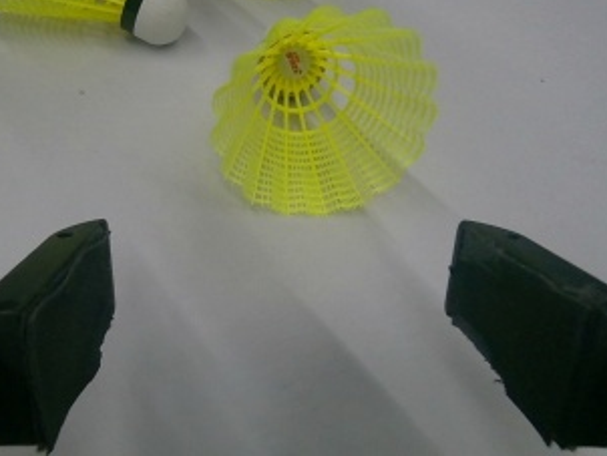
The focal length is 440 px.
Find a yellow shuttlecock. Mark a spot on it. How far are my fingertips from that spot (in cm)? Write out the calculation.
Where the fingertips would meet: pixel (277, 240), depth: about 11.2 cm
Yellow shuttlecock: pixel (324, 107), depth: about 16.6 cm
Ahead = object depth - fingertip depth = 16.6 - 11.2 = 5.4 cm
Right of the fingertips: about 2.2 cm
Down from the fingertips: about -4.7 cm
Total distance = sqrt(ahead^2 + right^2 + down^2) = sqrt(5.4^2 + 2.2^2 + (-4.7)^2) = 7.5 cm
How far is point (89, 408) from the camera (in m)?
0.104
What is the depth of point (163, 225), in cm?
13.7
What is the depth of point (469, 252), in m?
0.090
